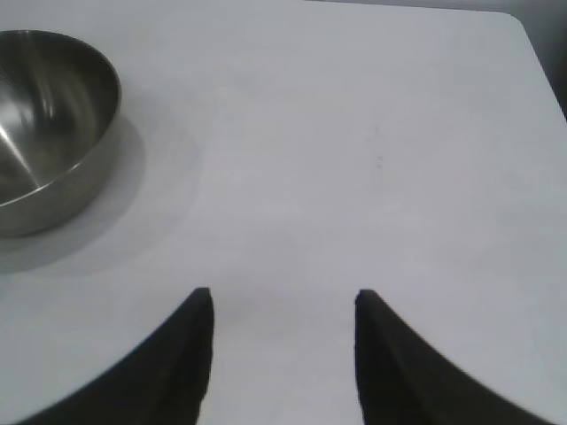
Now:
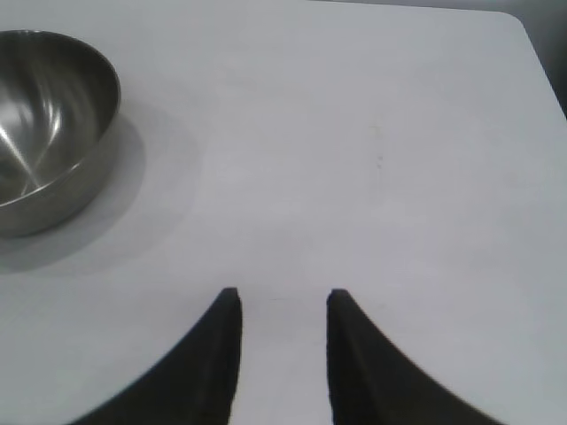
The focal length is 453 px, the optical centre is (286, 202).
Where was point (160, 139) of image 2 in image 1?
[161, 139]
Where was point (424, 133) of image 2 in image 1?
[424, 133]
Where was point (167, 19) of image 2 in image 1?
[168, 20]
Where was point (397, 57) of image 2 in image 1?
[397, 57]
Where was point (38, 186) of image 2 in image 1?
[38, 186]
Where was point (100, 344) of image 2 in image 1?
[100, 344]
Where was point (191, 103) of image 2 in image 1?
[192, 103]
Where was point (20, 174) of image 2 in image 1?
[20, 174]
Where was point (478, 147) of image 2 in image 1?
[478, 147]
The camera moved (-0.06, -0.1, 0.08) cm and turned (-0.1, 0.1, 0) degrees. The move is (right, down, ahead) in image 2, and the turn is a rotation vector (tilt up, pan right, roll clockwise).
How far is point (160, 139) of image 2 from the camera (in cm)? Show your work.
In image 1: (161, 139)
Lens distortion: small
With the camera's turn undone = (161, 139) rotated by (0.1, -0.1, 0) degrees = (160, 138)
Shift in y = 138 − 139 = -1 px, too small to triangulate
Depth ≈ 45.4 cm
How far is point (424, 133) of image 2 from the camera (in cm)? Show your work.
In image 1: (424, 133)
Lens distortion: small
With the camera's turn undone = (424, 133) rotated by (0.1, -0.1, 0) degrees = (423, 132)
Shift in x = 423 − 424 = -1 px, too small to triangulate
Depth ≈ 46.3 cm
